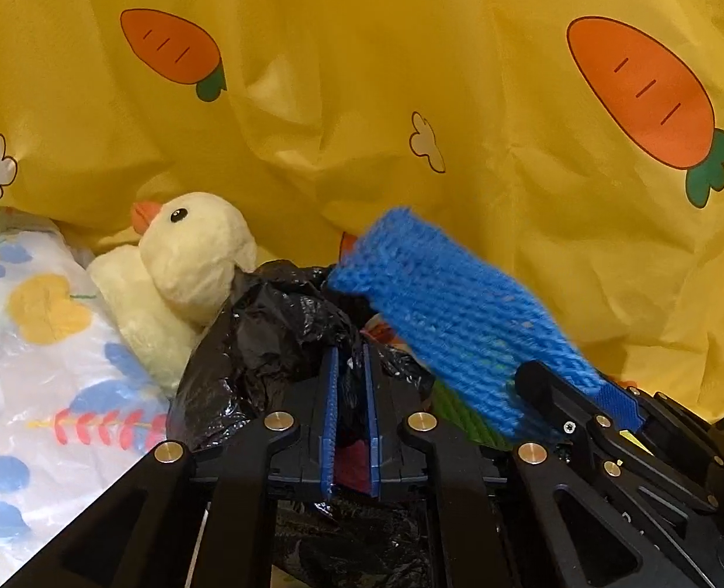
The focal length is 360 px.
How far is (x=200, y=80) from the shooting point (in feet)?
1.065

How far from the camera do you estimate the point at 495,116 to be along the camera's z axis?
9.77 inches

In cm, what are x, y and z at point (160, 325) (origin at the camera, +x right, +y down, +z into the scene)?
(-19.2, 3.3, 30.2)

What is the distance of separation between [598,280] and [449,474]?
0.958 ft

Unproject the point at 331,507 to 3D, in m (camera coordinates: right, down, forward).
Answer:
(-0.011, 0.080, 0.116)

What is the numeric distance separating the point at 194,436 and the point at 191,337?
0.754 ft

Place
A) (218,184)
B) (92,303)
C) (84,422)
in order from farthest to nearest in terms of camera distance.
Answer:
(218,184) > (92,303) > (84,422)

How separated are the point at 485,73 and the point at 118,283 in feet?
1.225

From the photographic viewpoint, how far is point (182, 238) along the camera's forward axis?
0.298 metres

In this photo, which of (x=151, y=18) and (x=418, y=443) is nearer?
(x=418, y=443)

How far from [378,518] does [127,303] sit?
11.53 inches

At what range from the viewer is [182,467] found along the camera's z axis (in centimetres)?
6.2

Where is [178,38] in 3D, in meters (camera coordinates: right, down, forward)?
(-0.196, -0.269, 0.269)

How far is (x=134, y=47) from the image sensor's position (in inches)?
10.16

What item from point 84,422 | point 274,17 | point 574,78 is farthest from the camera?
point 274,17

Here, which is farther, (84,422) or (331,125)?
(331,125)

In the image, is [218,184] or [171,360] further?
[218,184]

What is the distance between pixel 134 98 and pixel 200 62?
0.297 ft

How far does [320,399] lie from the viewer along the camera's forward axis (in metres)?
0.093

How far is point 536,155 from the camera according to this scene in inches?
10.25

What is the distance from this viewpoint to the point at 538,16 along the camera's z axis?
171 mm

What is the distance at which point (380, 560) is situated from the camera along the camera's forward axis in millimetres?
117

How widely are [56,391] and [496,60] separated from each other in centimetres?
40.3
